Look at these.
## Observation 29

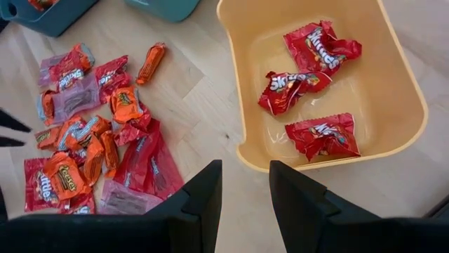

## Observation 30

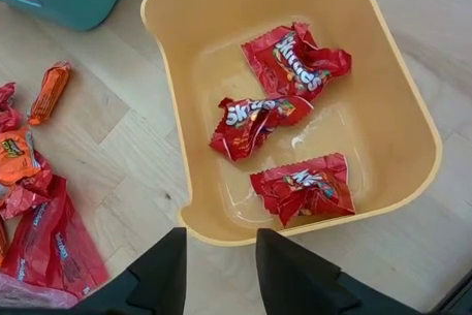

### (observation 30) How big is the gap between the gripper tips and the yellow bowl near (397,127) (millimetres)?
152

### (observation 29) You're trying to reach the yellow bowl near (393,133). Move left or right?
right

